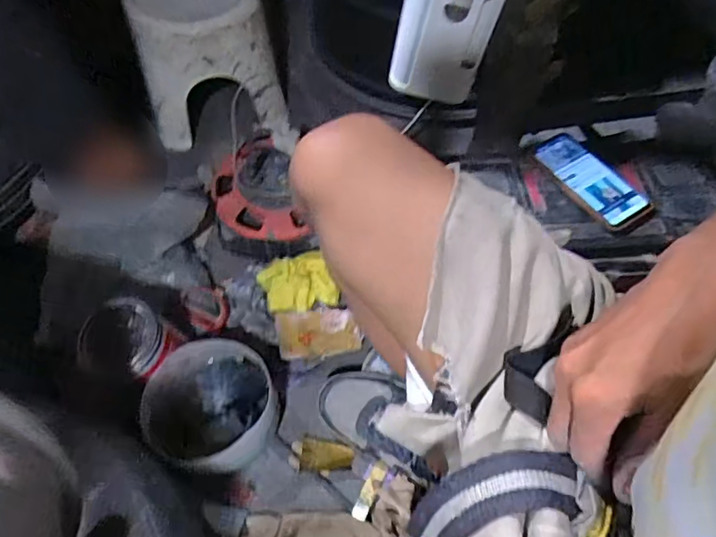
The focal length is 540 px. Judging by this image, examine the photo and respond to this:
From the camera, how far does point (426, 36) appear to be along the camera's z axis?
56.7cm

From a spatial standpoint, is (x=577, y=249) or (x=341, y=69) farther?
(x=341, y=69)

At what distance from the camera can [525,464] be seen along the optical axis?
1.112 ft

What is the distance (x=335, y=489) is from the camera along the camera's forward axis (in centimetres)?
68.6

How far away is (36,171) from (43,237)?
11.3 centimetres

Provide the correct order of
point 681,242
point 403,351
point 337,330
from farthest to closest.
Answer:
1. point 337,330
2. point 403,351
3. point 681,242

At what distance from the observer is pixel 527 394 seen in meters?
0.37

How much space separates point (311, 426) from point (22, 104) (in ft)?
1.89

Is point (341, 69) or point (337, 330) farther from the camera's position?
point (341, 69)

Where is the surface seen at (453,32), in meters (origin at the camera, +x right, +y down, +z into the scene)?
(0.101, -0.251, 0.570)

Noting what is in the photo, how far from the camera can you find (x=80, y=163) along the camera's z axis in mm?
789

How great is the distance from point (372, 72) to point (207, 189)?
0.38 m

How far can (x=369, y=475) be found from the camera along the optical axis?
27.01 inches

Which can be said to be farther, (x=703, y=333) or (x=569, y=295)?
(x=569, y=295)

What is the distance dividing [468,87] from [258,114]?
1.454 feet

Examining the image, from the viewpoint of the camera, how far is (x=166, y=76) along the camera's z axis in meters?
0.86

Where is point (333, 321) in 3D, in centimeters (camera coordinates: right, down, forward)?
(-3.4, 7.5, 76.0)

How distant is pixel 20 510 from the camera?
1.298 ft

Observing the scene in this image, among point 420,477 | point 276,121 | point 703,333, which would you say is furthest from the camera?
point 276,121

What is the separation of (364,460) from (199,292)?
0.33 m

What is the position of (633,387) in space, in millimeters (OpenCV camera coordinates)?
(149, 64, 290)

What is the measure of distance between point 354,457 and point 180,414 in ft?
0.75

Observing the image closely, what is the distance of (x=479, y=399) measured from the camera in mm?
402
